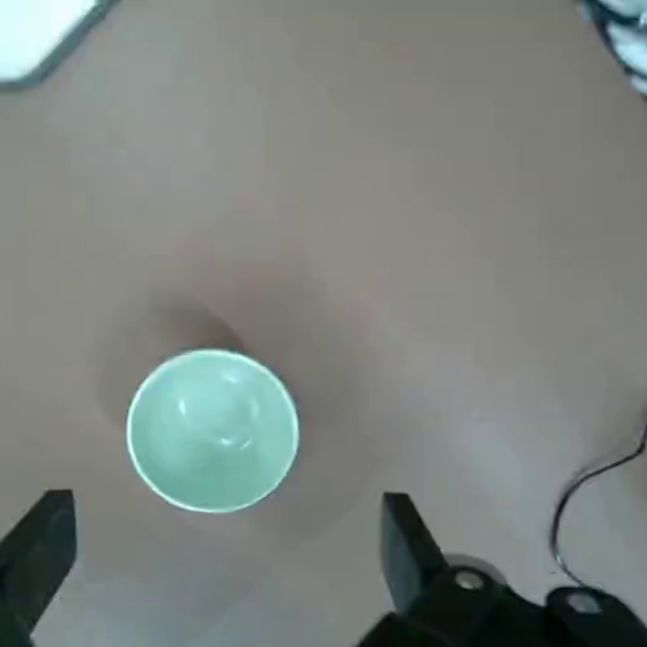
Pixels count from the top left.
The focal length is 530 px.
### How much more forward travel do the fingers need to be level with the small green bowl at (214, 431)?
The small green bowl at (214, 431): 0.256 meters.

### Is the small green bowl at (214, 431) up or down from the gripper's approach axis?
The gripper should go down.

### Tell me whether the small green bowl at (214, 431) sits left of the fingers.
Yes.

